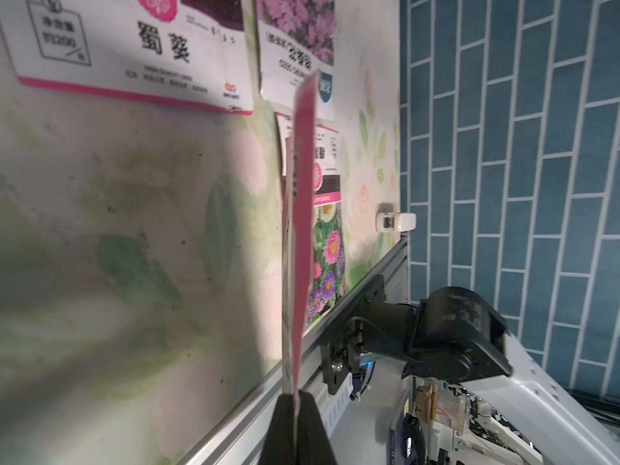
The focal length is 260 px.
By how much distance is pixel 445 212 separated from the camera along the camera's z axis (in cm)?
56.6

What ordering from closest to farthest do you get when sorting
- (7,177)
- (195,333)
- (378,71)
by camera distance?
(7,177) < (195,333) < (378,71)

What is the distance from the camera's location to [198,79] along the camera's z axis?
0.142 metres

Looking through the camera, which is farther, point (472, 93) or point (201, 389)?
point (472, 93)

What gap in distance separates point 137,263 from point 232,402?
113 mm

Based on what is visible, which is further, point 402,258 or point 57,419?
point 402,258

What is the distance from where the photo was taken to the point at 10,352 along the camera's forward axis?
82mm

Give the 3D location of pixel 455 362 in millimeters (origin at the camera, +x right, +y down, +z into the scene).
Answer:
(145, 123, 263)

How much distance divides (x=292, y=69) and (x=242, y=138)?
0.081m

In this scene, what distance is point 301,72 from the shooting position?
0.224 metres

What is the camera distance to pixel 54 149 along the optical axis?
0.303 ft

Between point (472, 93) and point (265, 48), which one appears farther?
point (472, 93)

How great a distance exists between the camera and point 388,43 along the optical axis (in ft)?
1.461

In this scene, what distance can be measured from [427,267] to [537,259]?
18.6cm

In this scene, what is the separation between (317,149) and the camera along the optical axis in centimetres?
24.8

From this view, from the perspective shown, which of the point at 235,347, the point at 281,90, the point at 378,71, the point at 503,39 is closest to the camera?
the point at 235,347

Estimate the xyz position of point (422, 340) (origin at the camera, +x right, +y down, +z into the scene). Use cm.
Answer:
(12.1, 11.1, 28.5)

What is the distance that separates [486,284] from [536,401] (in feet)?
1.071

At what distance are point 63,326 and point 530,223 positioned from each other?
63.9 centimetres

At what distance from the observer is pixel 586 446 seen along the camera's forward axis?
0.264 m

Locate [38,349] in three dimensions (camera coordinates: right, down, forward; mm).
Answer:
(-101, 40, 88)

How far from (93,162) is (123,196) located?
0.016 metres

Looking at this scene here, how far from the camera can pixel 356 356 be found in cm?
32.0
